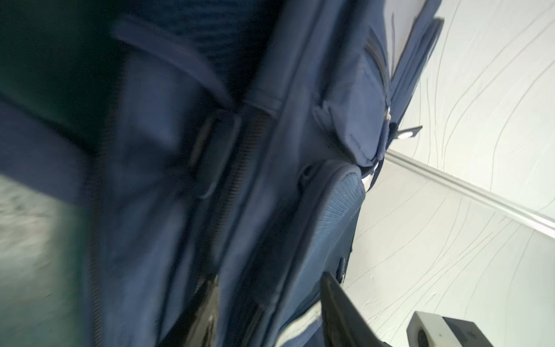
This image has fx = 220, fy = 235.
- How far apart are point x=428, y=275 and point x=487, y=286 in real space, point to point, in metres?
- 0.139 metres
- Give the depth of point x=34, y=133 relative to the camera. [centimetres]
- 8.1 centimetres
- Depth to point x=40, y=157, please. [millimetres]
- 85 millimetres
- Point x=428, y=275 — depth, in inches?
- 27.1 inches
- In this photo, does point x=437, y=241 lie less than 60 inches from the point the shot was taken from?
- yep
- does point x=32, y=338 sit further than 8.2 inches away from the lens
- nope
